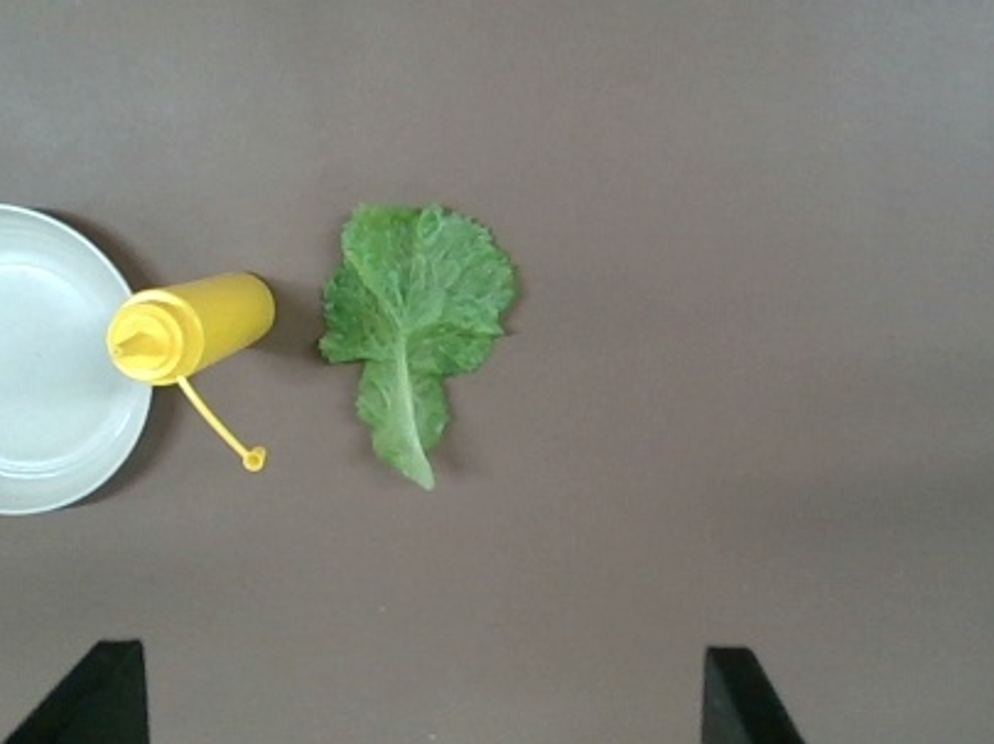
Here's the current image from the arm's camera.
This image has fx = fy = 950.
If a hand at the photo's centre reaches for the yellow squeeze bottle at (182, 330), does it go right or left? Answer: left
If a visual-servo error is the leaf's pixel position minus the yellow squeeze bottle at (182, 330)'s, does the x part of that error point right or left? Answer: right
